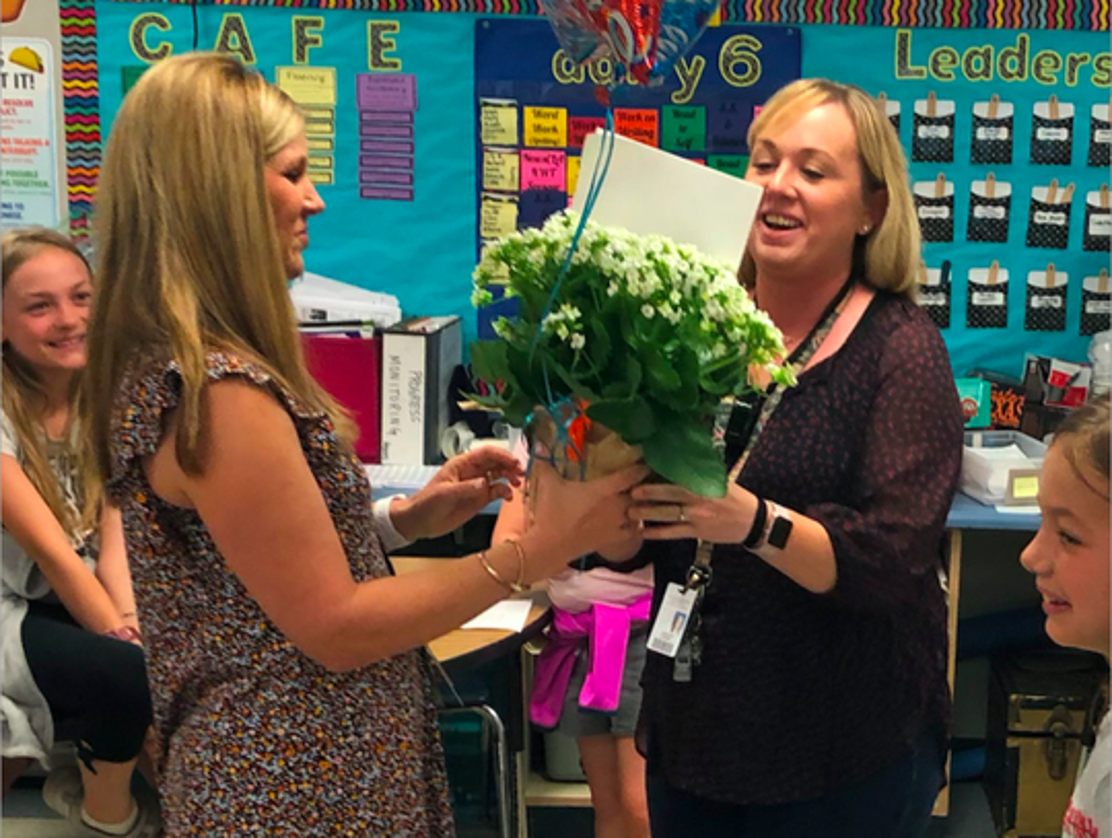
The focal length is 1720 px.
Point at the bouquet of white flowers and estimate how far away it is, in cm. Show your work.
Position in the image: (624, 340)
Edge pixels: (476, 274), (793, 381)
Size in pixels = sqrt((793 - 476)^2 + (381 - 274)^2) = 335 px
Real size ≈ 33.8 cm
Depth = focal length * real size / size in pixels = 1720 * 33.8 / 335 = 173.5 cm
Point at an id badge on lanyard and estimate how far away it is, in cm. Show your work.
Position in the image: (699, 577)
Edge pixels: (666, 655), (851, 276)
Size in pixels = sqrt((851 - 666)^2 + (655 - 276)^2) = 422 px
Real size ≈ 49.4 cm
Depth = focal length * real size / size in pixels = 1720 * 49.4 / 422 = 201.3 cm
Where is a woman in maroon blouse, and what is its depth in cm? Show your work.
Position in the image: (814, 519)
Edge pixels: (789, 834), (857, 93)
Size in pixels = sqrt((857 - 789)^2 + (834 - 93)^2) = 744 px
Real size ≈ 87.6 cm
Depth = focal length * real size / size in pixels = 1720 * 87.6 / 744 = 202.5 cm
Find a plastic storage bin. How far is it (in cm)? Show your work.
Position in the image: (997, 462)
Edge pixels: (962, 484), (1036, 439)
Size in pixels = sqrt((1036 - 962)^2 + (484 - 439)^2) = 87 px
Real size ≈ 16.1 cm
Depth = focal length * real size / size in pixels = 1720 * 16.1 / 87 = 318.3 cm
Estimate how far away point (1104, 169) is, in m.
3.577
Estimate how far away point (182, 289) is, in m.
1.749
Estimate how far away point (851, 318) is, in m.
2.063
